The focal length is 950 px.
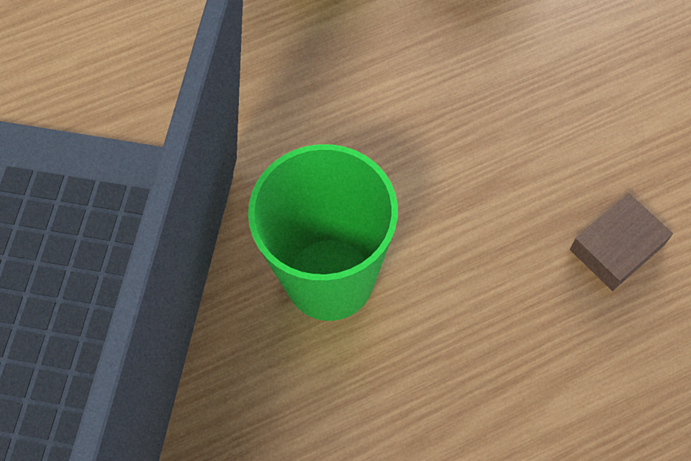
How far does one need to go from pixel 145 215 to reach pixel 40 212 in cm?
24.0

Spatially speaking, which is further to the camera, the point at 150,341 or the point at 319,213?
the point at 319,213

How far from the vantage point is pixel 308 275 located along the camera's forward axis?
44.1 centimetres

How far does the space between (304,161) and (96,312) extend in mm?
148

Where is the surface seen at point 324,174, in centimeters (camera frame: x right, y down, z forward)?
(-1.1, -2.9, 48.6)

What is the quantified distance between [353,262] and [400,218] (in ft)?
0.13

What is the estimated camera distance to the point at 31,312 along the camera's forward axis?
0.52 meters

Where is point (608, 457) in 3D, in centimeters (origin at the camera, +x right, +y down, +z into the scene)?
(13.7, 11.8, 49.6)

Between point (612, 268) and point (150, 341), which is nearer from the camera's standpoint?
point (150, 341)

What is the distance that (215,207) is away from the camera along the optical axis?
0.50 meters

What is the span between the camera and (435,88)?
587 mm

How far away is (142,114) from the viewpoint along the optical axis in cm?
58.4

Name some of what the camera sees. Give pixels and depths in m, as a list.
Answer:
- cup (324, 227): 0.531 m

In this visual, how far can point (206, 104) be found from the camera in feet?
1.22

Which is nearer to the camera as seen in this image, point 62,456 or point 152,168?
point 62,456

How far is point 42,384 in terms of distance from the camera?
1.655ft

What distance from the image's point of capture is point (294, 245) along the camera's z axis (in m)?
0.53

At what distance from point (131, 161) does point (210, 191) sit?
4.70 inches
